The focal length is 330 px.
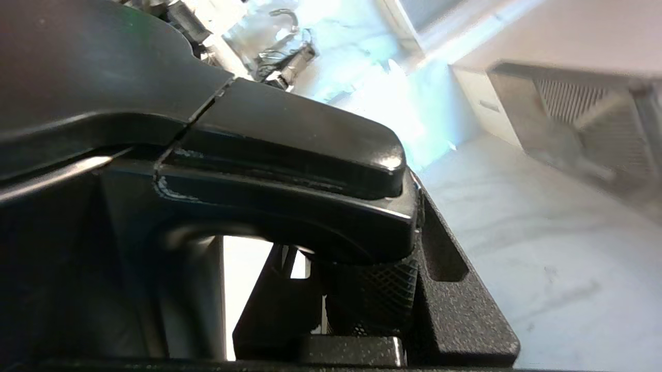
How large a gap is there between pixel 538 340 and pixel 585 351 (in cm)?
7.9

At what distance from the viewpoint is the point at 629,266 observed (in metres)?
0.630

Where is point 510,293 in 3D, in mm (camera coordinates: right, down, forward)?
(402, 238, 754)

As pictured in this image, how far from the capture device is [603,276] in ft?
2.125

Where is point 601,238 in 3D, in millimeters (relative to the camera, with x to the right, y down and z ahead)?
(570, 105, 704)

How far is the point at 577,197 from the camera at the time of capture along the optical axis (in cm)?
81.6

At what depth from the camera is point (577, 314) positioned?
0.630 meters

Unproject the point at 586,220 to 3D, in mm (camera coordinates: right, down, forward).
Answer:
(579, 72, 758)

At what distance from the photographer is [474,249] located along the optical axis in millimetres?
912

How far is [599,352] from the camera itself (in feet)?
1.859

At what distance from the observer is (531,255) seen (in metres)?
0.786

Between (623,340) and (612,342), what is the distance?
17 mm

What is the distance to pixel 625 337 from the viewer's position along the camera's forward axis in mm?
557

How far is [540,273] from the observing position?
2.426ft
